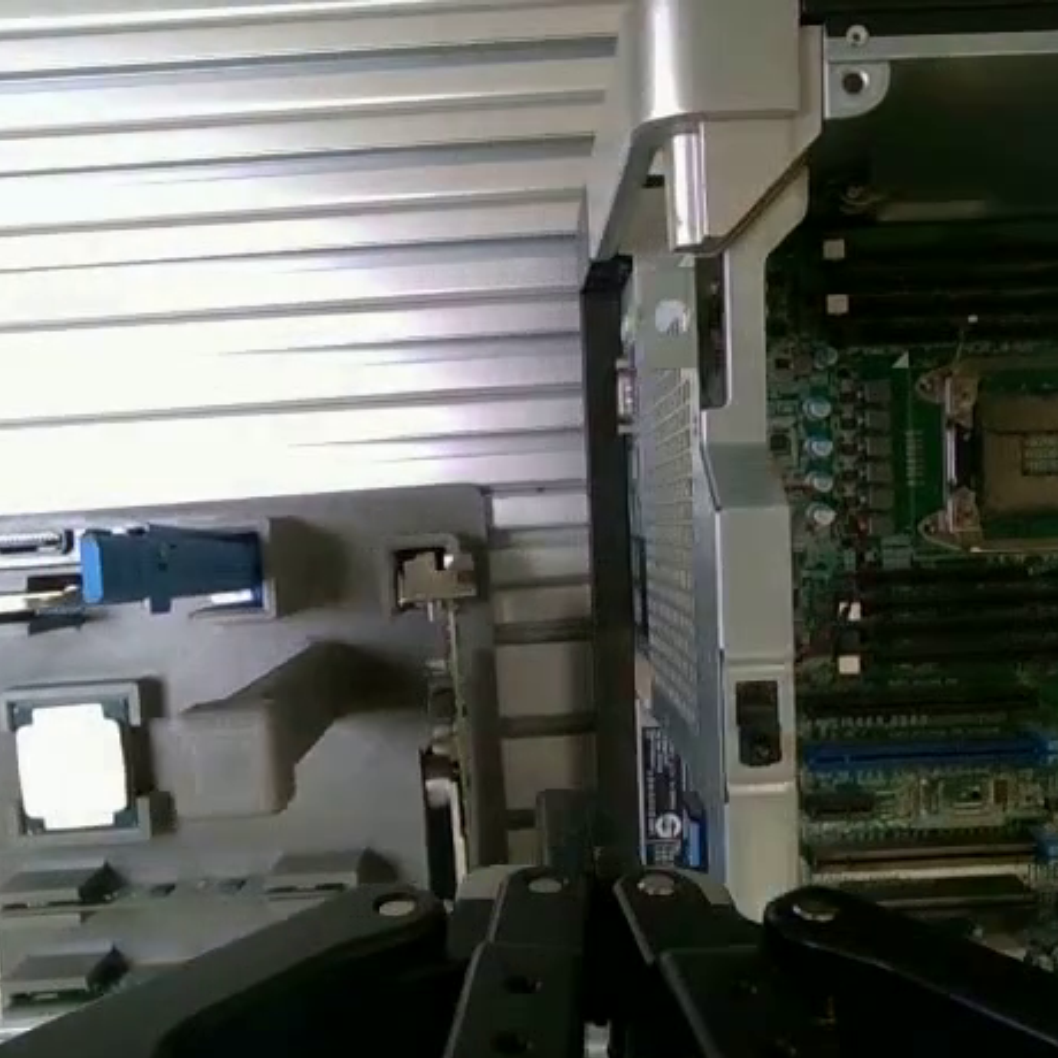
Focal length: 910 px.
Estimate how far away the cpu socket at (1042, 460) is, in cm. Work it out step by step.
Actual size ≈ 7.7 cm
Endpoints: (1040, 358), (1044, 553)
Size in the image = √((1044 - 1040)² + (553 - 358)²) = 195 px
Depth = focal length · actual size / size in the image = 910 · 7.7 / 195 = 35.9 cm
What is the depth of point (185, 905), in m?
0.37
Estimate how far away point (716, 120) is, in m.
0.20
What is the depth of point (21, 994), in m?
0.36
